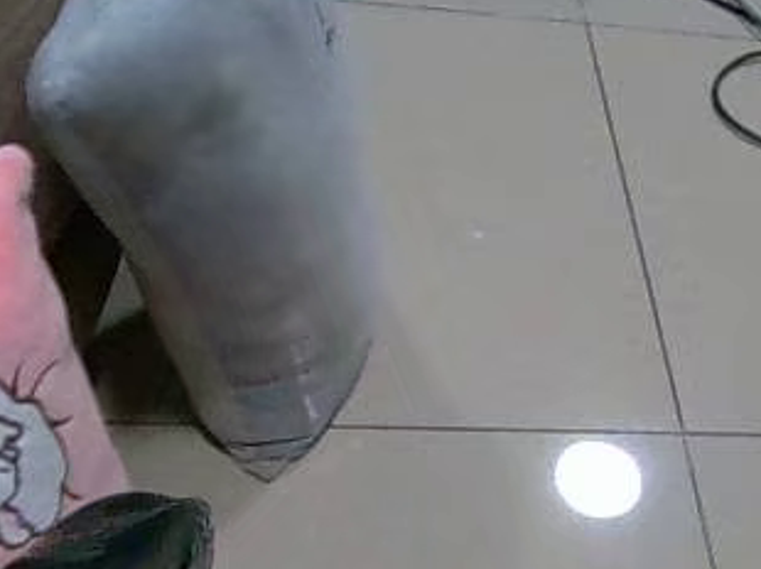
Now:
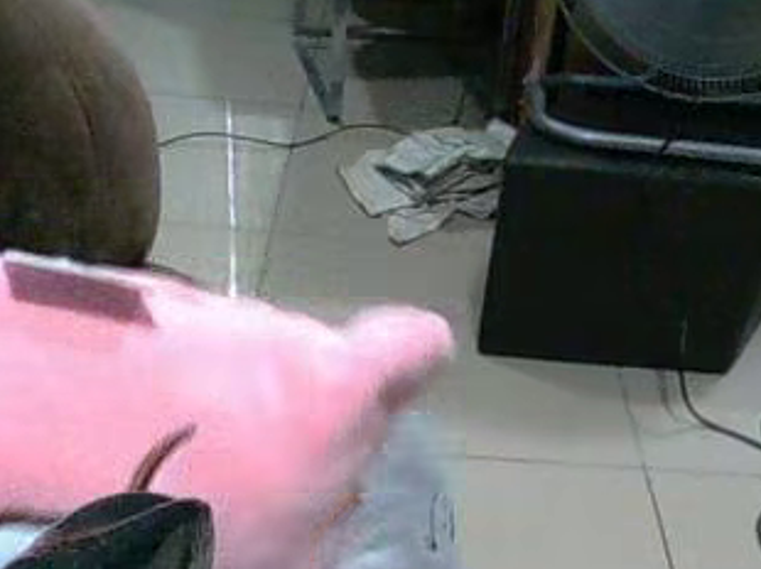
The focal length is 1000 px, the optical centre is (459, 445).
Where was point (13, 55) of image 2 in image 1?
out of view
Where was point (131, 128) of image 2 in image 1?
out of view
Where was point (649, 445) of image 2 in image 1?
out of view
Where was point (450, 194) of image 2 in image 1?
out of view
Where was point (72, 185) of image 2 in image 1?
out of view
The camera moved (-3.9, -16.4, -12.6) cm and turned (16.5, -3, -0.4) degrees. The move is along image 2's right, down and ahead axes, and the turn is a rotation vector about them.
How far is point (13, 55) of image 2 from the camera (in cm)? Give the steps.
Match in image 1: out of view, so can't triangulate
Depth ≈ 74.0 cm
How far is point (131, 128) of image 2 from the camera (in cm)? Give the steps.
Match in image 1: out of view, so can't triangulate
Depth ≈ 80.7 cm
